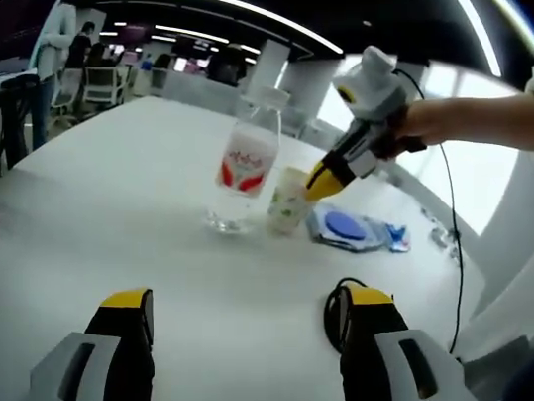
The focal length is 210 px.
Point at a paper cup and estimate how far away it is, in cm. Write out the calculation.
Pixel: (290, 208)
Edges: (272, 196), (311, 209)
Apparent span = √((311 − 272)² + (209 − 196)²) = 41 px
True span ≈ 5.6 cm
Depth = focal length × true span / apparent span = 210 × 5.6 / 41 = 28.7 cm
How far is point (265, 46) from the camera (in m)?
4.44
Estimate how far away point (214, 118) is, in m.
0.84
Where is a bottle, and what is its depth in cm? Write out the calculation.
Pixel: (251, 152)
Edges: (224, 150), (270, 168)
Apparent span = √((270 − 224)² + (168 − 150)²) = 49 px
True span ≈ 5.2 cm
Depth = focal length × true span / apparent span = 210 × 5.2 / 49 = 22.3 cm
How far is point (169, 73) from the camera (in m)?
0.94
